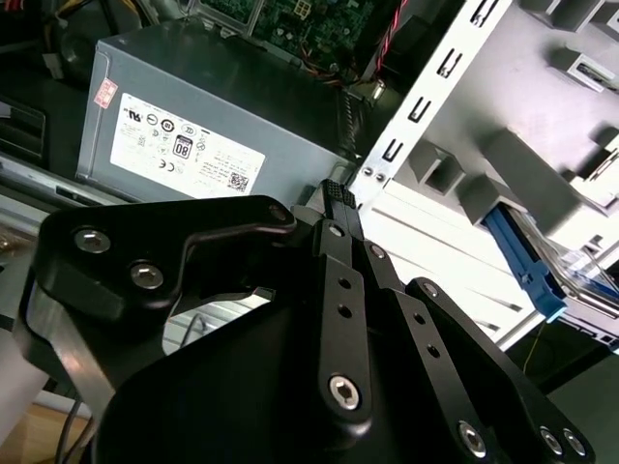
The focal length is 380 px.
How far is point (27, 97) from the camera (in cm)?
28.4
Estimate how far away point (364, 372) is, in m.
0.070
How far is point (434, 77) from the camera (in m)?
0.164
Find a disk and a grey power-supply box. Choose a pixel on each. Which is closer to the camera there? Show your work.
Disk: pixel (527, 264), depth ≈ 28.5 cm
Grey power-supply box: pixel (214, 145), depth ≈ 20.3 cm
Comparison: 20.3 < 28.5
Answer: grey power-supply box
